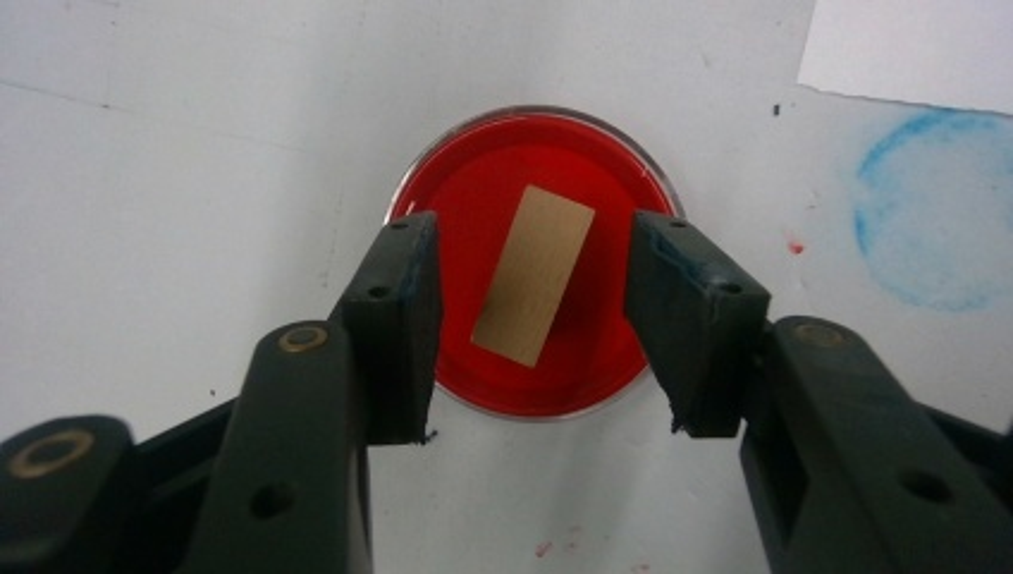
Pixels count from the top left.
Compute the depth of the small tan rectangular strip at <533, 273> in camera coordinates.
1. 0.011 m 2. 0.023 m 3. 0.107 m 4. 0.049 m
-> 3
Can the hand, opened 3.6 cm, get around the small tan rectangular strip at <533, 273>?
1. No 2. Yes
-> 2
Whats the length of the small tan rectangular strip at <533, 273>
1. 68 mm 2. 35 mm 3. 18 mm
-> 2
